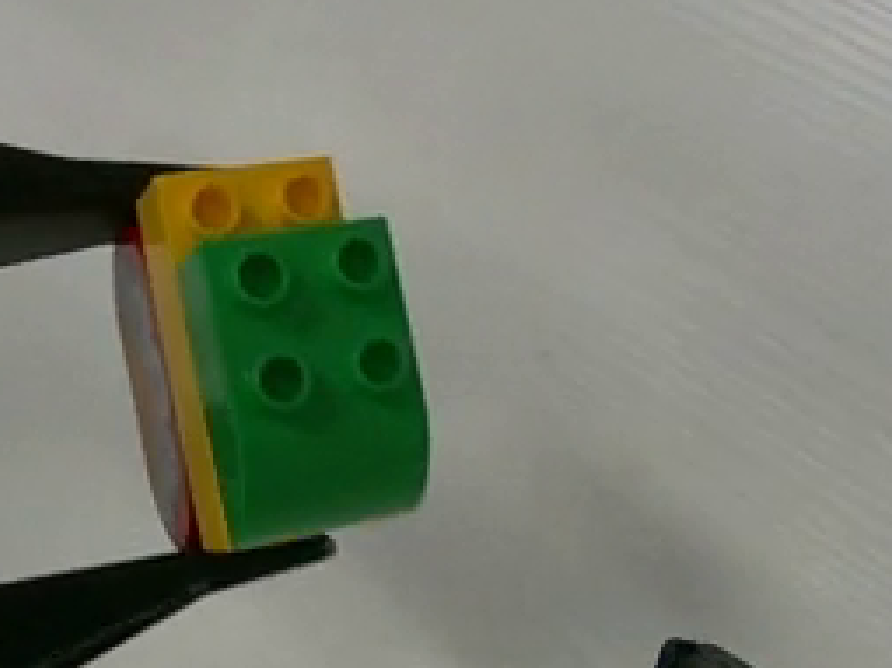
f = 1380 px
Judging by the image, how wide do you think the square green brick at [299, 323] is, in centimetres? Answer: Roughly 3.3 cm.
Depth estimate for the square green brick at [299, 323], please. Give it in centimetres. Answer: 21.2 cm.
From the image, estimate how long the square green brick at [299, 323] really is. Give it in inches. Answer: Probably 1.8 in.
